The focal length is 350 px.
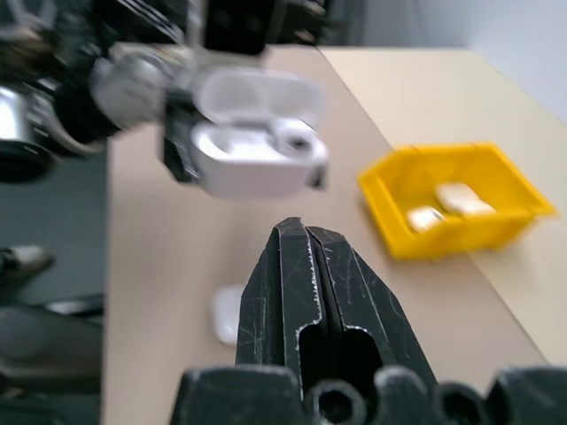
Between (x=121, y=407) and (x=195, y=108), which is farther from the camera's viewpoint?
(x=121, y=407)

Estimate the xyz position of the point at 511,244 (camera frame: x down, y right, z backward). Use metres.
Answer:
(0.042, 0.281, -0.424)

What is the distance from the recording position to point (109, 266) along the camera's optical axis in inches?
12.97

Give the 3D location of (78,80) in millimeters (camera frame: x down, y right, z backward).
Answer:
(-103, -160, -275)

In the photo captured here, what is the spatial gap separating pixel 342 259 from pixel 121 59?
0.26 metres

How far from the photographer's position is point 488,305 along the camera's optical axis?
1.193ft

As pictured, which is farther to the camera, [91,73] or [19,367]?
[19,367]

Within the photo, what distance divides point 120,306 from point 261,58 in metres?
0.24

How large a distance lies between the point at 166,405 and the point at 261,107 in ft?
0.74

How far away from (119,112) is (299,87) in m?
0.17

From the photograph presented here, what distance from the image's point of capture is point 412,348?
0.06 m

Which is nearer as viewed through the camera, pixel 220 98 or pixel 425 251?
pixel 220 98

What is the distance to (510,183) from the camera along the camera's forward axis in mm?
420

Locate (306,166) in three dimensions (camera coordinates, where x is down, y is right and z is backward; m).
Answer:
(-0.020, 0.012, -0.161)

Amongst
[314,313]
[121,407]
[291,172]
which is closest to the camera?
[314,313]

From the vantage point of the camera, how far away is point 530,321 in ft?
1.17

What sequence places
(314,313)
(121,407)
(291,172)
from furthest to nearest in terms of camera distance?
1. (121,407)
2. (291,172)
3. (314,313)

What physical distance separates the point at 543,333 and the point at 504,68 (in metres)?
0.63

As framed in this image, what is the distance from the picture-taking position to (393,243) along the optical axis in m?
0.37

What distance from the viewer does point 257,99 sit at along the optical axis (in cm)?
17.7

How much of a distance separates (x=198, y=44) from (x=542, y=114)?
0.73 metres

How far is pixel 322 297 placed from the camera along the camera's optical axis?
64 millimetres

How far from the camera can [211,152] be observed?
15.1 cm
